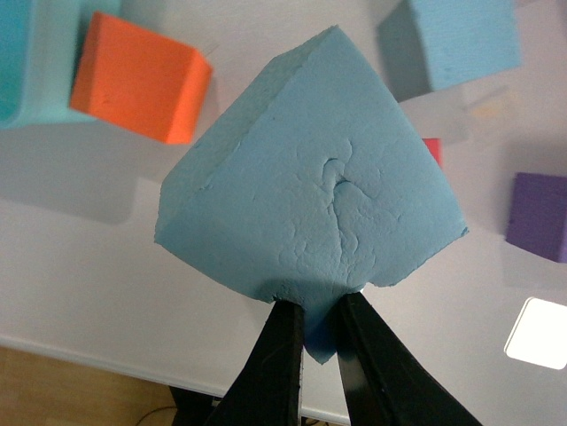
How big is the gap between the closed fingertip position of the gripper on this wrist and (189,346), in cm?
24.4

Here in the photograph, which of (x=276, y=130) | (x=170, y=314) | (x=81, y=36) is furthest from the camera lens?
(x=170, y=314)

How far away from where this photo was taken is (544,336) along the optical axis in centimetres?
32.4

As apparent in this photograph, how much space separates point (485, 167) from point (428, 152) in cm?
24.4

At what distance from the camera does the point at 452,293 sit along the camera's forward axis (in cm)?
31.2

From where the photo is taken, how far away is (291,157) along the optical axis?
3.14 inches

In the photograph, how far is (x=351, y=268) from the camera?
0.088m

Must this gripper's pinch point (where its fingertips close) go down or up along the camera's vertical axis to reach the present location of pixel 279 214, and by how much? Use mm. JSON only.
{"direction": "up", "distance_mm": 22}

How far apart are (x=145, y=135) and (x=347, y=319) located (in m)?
0.171

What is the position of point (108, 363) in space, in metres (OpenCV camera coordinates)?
(-0.153, 0.127, 0.308)

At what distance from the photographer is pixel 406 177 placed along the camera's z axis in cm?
8.4

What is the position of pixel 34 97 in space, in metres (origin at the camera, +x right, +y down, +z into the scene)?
(-0.119, -0.058, 0.168)

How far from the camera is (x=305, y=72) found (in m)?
0.076

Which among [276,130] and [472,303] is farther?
[472,303]

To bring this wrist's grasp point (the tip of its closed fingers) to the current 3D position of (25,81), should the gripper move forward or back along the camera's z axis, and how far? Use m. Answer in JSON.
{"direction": "forward", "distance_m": 0.059}

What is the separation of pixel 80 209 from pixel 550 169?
1.260 ft

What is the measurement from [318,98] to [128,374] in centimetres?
31.9

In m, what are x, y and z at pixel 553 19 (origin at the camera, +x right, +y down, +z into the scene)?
(0.202, -0.148, 0.263)

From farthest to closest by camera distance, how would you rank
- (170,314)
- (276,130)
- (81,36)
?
(170,314)
(81,36)
(276,130)

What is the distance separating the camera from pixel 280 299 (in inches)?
3.52

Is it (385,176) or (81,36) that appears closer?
(385,176)

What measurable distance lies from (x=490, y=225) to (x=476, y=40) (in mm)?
161

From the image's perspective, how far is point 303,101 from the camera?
0.078m

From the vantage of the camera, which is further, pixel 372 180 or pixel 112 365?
pixel 112 365

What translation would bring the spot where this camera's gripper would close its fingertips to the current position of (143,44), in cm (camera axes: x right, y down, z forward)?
(-8.5, -11.6, 9.1)

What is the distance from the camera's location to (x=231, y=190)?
0.260 feet

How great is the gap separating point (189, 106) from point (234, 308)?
0.170 meters
